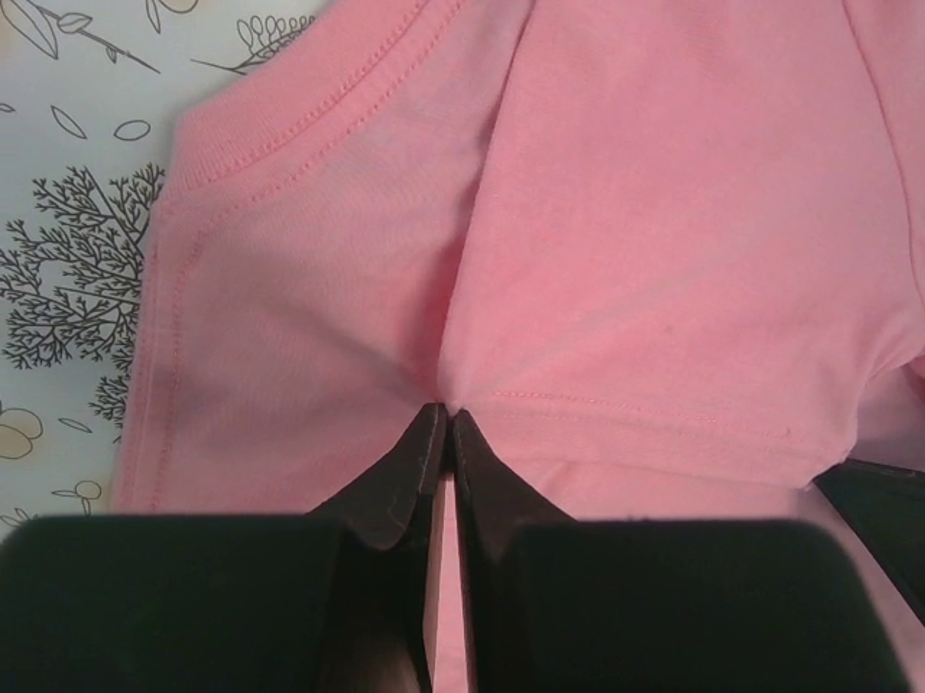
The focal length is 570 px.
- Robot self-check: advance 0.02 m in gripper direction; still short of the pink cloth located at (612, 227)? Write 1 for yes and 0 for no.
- 1
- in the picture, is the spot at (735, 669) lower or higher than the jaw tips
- Lower.
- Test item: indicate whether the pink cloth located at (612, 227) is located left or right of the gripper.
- Right.
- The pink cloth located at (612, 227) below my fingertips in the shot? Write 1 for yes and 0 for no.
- 0.
